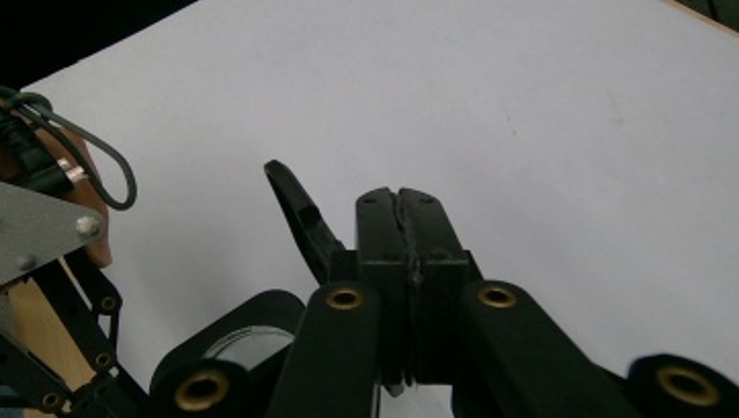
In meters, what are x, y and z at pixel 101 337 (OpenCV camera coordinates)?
(-0.108, 0.052, 0.177)

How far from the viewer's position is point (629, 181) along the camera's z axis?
0.958 feet

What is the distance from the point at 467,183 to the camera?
30.5cm

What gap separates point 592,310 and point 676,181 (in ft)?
0.355

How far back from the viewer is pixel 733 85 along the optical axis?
0.319 meters

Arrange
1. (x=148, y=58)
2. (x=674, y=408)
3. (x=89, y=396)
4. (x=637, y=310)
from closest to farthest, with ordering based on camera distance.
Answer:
(x=674, y=408) < (x=89, y=396) < (x=637, y=310) < (x=148, y=58)

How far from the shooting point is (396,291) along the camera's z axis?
8.0 cm

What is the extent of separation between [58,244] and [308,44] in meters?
0.316

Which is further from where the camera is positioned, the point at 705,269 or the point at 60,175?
the point at 705,269

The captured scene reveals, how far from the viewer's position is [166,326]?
0.282 meters

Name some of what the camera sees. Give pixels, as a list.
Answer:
- black lid [295,218]

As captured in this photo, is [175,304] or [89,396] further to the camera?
[175,304]

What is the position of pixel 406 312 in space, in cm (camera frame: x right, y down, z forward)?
(0.7, 1.9, 8.2)

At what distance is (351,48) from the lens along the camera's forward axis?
1.264 ft

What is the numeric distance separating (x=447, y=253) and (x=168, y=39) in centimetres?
43.6

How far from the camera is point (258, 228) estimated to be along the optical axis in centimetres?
30.9

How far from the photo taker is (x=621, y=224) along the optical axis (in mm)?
278

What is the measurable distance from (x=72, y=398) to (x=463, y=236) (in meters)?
0.217
